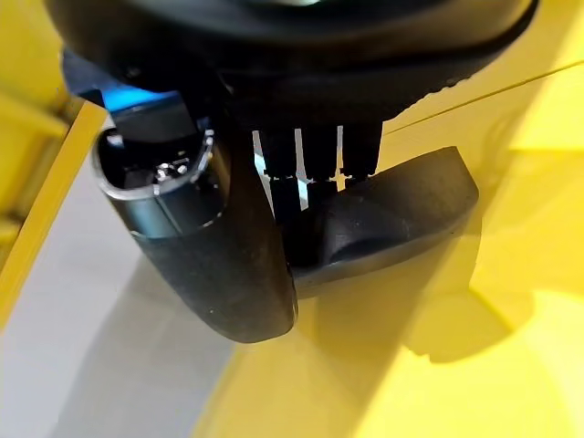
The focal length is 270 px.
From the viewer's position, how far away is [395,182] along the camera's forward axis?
107mm

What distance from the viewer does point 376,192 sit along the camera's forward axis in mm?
105

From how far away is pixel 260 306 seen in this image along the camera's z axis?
7.4cm

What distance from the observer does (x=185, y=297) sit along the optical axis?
64 millimetres

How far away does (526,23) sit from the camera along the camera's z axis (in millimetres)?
44

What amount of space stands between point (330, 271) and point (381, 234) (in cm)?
2.3

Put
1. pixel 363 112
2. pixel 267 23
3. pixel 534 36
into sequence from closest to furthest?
pixel 267 23
pixel 363 112
pixel 534 36

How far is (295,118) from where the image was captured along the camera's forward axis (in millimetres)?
58

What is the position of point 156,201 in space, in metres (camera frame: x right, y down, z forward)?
(-0.023, -0.004, 0.048)

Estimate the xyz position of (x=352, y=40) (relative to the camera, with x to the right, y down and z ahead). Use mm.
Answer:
(9, -27, 40)

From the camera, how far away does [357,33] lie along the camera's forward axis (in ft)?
0.13

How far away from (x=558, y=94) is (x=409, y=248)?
152 millimetres

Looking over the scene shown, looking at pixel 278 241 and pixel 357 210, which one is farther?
pixel 357 210

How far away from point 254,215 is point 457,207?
0.09 metres

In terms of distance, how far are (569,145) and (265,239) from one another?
6.77 inches

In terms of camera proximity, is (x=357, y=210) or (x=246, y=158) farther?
(x=357, y=210)

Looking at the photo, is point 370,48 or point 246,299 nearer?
point 370,48

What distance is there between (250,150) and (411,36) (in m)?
0.04

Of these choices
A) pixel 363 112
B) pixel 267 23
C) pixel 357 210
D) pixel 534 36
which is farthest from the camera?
pixel 534 36

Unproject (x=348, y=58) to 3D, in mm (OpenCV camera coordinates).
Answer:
(9, -26, 43)

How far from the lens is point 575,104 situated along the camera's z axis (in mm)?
147

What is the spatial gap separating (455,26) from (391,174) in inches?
2.74

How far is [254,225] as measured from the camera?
0.06 metres
